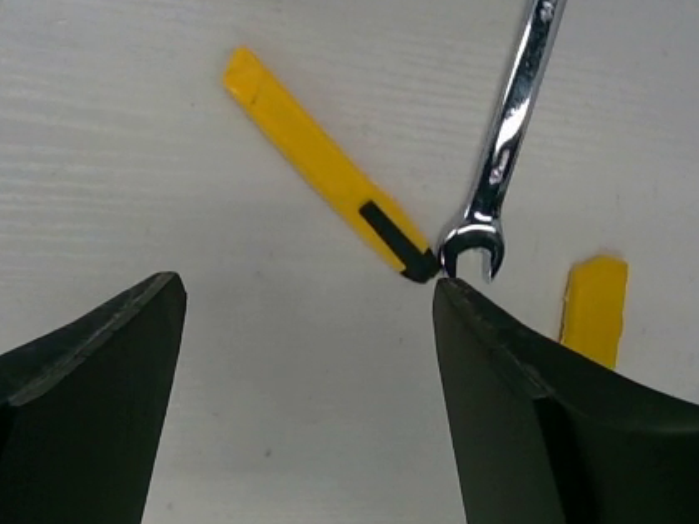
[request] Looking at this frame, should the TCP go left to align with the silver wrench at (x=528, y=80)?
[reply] no
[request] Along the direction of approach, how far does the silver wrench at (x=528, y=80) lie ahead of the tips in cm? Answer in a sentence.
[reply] Measured along the approach axis, the fingertips are short of the silver wrench at (x=528, y=80) by 10cm.
